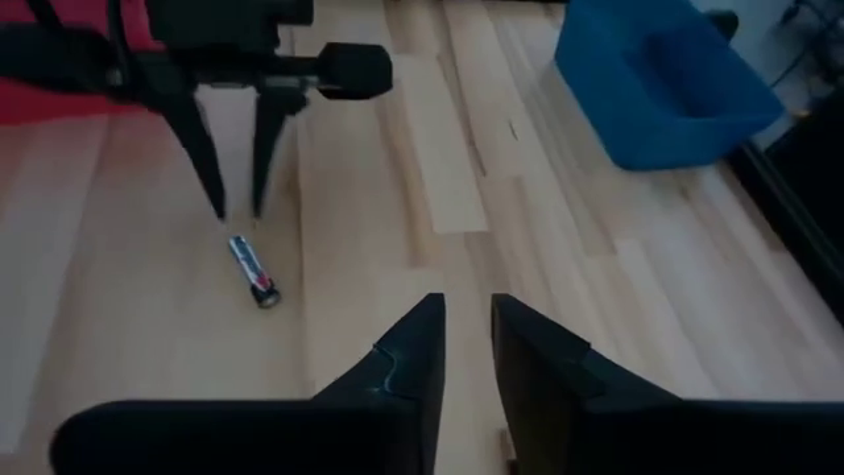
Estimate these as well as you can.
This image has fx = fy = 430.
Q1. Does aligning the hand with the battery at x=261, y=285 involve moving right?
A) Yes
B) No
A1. B) No

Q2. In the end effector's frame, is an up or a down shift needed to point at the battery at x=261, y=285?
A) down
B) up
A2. A) down

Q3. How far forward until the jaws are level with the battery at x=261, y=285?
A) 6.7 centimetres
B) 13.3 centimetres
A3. B) 13.3 centimetres

